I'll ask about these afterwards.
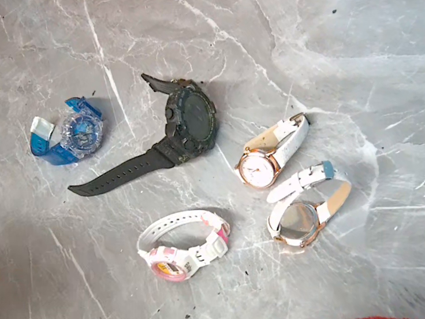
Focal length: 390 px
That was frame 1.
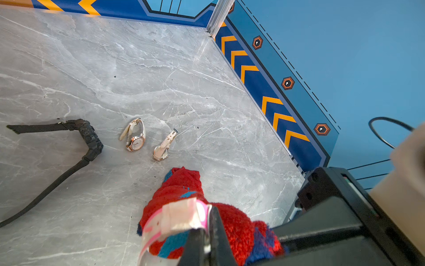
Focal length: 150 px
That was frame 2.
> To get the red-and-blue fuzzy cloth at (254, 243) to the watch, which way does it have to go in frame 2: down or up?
Up
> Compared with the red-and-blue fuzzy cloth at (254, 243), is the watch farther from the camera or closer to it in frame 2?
Farther
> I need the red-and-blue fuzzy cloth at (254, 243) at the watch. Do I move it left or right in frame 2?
Left
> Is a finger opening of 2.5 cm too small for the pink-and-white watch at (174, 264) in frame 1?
Yes
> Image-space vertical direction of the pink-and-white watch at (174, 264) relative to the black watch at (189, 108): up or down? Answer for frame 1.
Down
